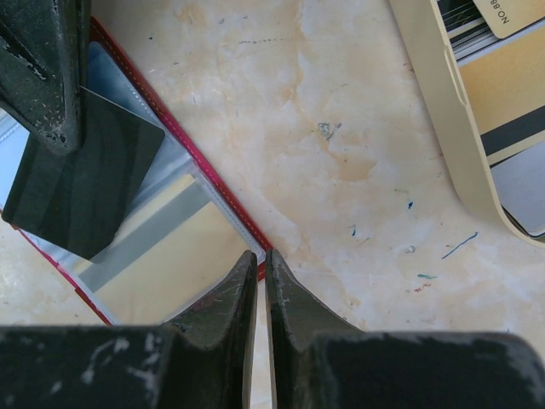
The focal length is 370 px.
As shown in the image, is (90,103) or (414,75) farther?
(414,75)

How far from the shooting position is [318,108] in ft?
0.627

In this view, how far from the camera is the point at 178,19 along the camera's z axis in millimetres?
180

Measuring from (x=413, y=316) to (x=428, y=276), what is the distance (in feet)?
0.086

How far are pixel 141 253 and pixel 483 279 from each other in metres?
0.195

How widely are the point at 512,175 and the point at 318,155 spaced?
94 mm

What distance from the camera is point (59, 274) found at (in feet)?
0.675

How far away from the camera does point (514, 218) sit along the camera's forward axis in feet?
0.543

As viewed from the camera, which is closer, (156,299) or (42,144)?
(42,144)

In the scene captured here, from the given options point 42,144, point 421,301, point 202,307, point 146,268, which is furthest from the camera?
point 421,301

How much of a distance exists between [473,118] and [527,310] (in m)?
0.140

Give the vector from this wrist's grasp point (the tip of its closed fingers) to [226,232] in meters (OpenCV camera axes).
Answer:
(-0.020, -0.007, 0.046)

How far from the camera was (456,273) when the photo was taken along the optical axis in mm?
213

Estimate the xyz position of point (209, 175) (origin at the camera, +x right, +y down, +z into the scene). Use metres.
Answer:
(-0.033, -0.015, 0.194)

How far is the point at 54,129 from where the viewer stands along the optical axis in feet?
0.519

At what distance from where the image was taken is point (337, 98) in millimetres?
190

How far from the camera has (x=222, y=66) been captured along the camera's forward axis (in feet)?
0.608

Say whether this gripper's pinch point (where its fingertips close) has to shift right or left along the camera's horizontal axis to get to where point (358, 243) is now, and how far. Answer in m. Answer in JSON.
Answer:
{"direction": "right", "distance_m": 0.053}

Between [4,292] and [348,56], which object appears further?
[4,292]

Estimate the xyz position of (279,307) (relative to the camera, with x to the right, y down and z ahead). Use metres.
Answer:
(0.002, 0.025, 0.088)

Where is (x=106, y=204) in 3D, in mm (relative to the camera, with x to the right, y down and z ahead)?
(-83, 0, 185)

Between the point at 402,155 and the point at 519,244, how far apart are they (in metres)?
0.088

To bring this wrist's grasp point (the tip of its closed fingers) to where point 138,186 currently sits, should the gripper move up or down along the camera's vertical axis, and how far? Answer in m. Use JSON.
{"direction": "up", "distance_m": 0.031}

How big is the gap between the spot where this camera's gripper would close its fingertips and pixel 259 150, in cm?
6.8

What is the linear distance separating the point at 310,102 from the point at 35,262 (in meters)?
0.175

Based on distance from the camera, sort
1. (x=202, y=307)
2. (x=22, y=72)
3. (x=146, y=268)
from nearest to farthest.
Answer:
(x=202, y=307)
(x=22, y=72)
(x=146, y=268)

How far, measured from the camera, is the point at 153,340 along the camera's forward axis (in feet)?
0.108
